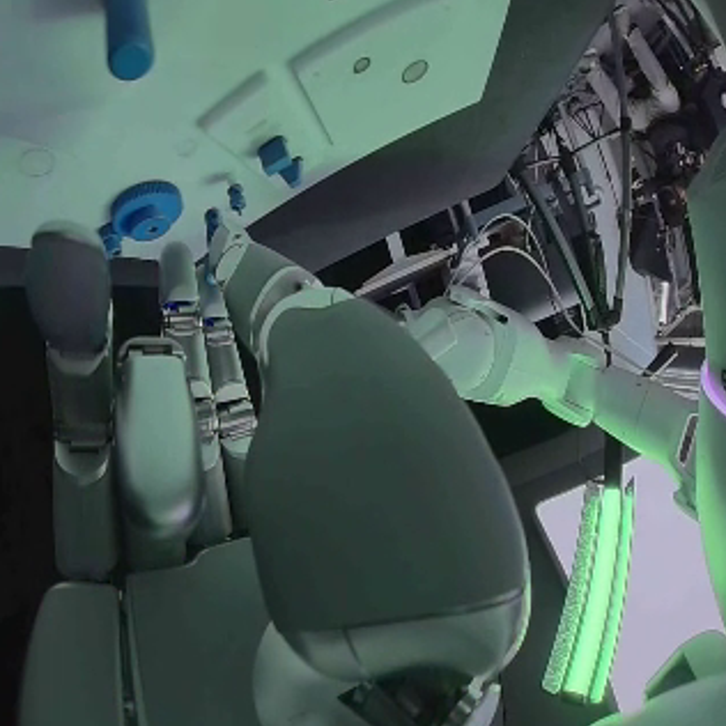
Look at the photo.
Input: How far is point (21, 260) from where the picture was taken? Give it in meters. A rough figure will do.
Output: I'd say 0.14 meters.
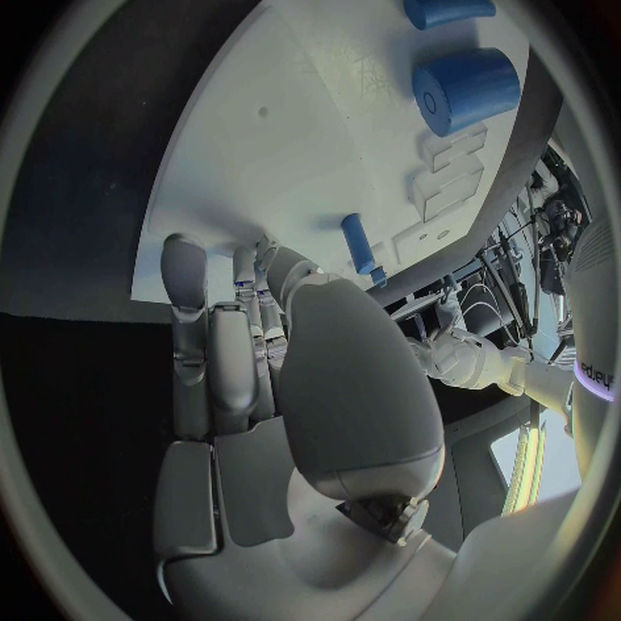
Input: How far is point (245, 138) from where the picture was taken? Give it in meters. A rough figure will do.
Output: I'd say 0.07 meters.
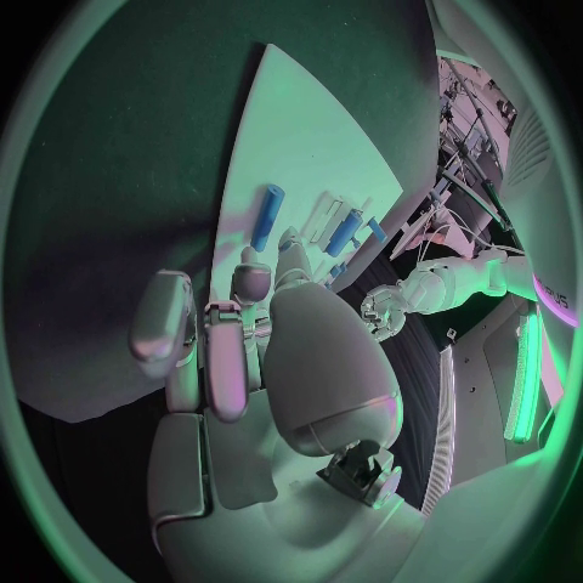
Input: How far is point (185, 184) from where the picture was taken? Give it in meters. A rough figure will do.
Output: I'd say 0.08 meters.
